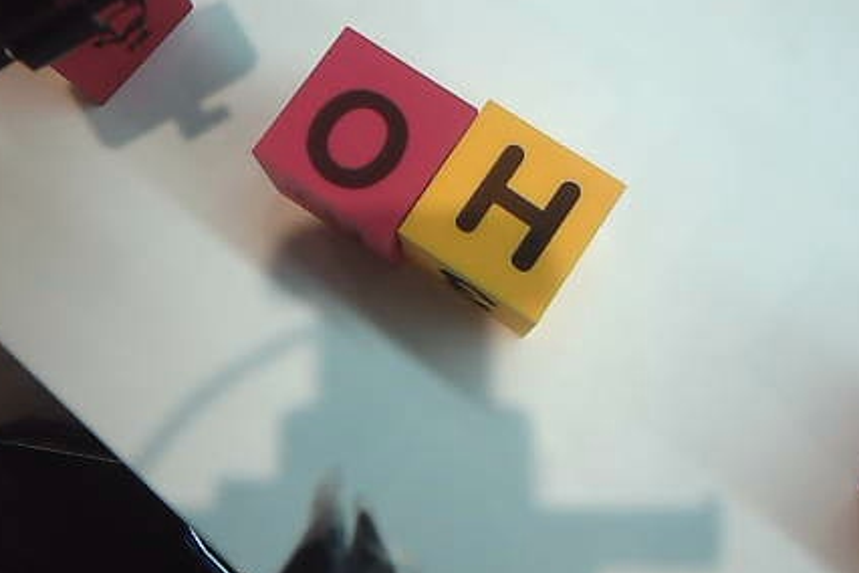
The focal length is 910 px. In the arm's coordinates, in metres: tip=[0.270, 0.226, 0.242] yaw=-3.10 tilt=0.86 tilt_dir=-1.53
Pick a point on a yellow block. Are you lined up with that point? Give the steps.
Yellow block: pixel (505, 222)
Spot straight below the gripper: (409, 488)
Gap right in the image: about 0.028 m
Gap up in the image: about 0.076 m
Image right, in the arm's axes = (cos(yaw), sin(yaw)) = (cos(-3.10), sin(-3.10)) = (-0.999, -0.042)
Image up, in the arm's axes = (-sin(yaw), cos(yaw)) = (0.042, -0.999)
Move = gap right * image right + gap up * image up = 0.028 * (-0.999, -0.042) + 0.076 * (0.042, -0.999) = (-0.025, -0.077) m
Goal = tip + move = (0.270, 0.226) + (-0.025, -0.077) = (0.245, 0.149) m
Distance to move = sqrt((-0.025)^2 + (-0.077)^2) = 0.081 m
Lined up (within 0.02 m)? 0.081 >= 0.02, so no
